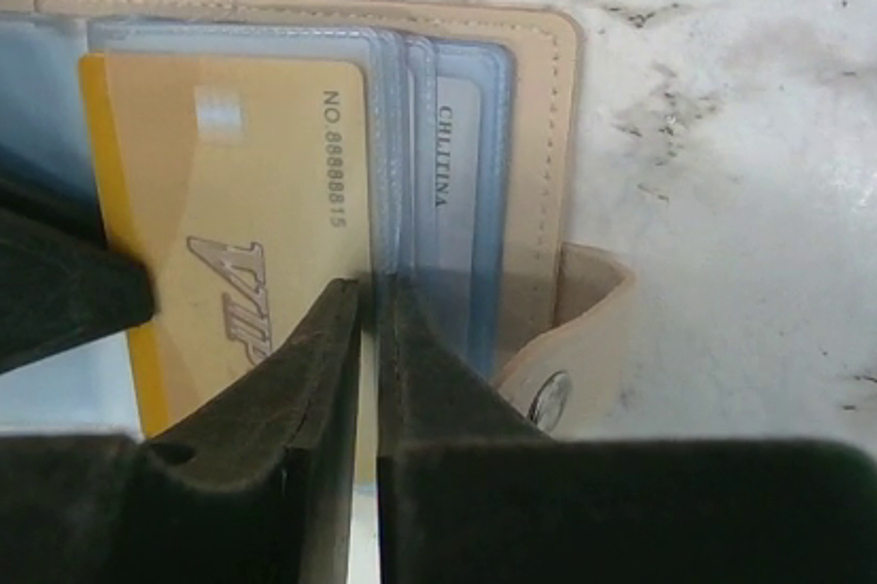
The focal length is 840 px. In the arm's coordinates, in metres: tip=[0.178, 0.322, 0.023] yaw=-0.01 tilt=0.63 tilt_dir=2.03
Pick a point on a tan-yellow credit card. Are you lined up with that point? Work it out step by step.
Tan-yellow credit card: pixel (228, 158)
Going straight down, the gripper lands at: (395, 273)
Error right in the image: about -0.026 m
Error up in the image: about 0.025 m
Image right, in the arm's axes = (cos(yaw), sin(yaw)) = (cos(-0.01), sin(-0.01)) = (1.000, -0.010)
Image up, in the arm's axes = (-sin(yaw), cos(yaw)) = (0.010, 1.000)
Move = error right * image right + error up * image up = -0.026 * (1.000, -0.010) + 0.025 * (0.010, 1.000) = (-0.026, 0.025) m
Goal = tip + move = (0.178, 0.322) + (-0.026, 0.025) = (0.152, 0.347) m
Length of the move = sqrt((-0.026)^2 + 0.025^2) = 0.036 m
Lined up (within 0.02 m)? 0.036 >= 0.02, so no
